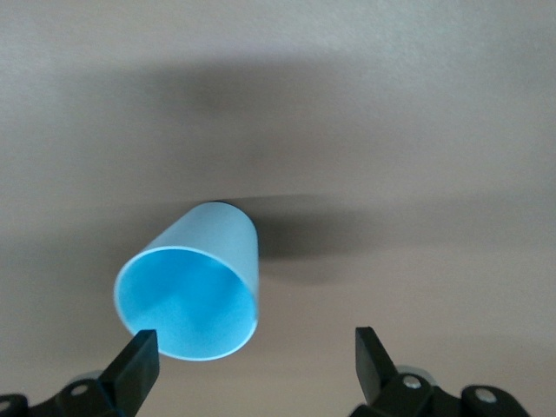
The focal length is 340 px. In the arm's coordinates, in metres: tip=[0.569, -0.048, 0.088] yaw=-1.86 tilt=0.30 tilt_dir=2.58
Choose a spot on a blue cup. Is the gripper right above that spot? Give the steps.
Blue cup: at (189, 287)
Going straight down, the gripper lands at: (263, 300)
Gap right in the image ~ -0.059 m
Gap up in the image ~ -0.025 m (measured parallel to the ground, though from here the point appears above the landing spot)
Image right, in the arm's axes = (cos(yaw), sin(yaw)) = (cos(-1.86), sin(-1.86)) = (-0.285, -0.958)
Image up, in the arm's axes = (-sin(yaw), cos(yaw)) = (0.958, -0.285)
Move = gap right * image right + gap up * image up = -0.059 * (-0.285, -0.958) + (-0.025) * (0.958, -0.285) = (-0.007, 0.064) m
New position = tip + move = (0.569, -0.048) + (-0.007, 0.064) = (0.562, 0.016) m
Length of the move = sqrt((-0.007)**2 + 0.064**2) = 0.064 m
Lined up (within 0.02 m)? 0.064 >= 0.02, so no
